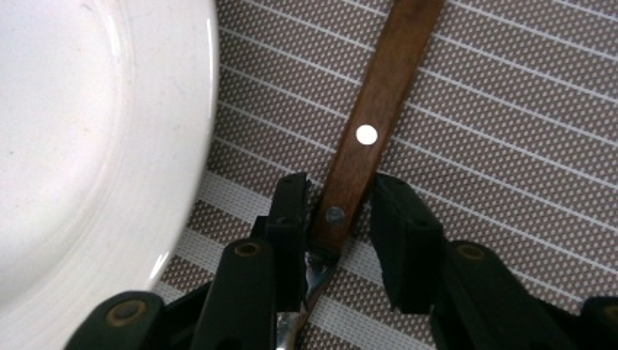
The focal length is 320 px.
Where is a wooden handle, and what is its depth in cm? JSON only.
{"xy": [413, 18], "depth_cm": 9.2}
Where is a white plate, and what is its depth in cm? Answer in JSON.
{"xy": [110, 61], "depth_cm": 11.6}
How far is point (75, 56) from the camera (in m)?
0.120
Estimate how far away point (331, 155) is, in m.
0.116
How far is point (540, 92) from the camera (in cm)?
10.9
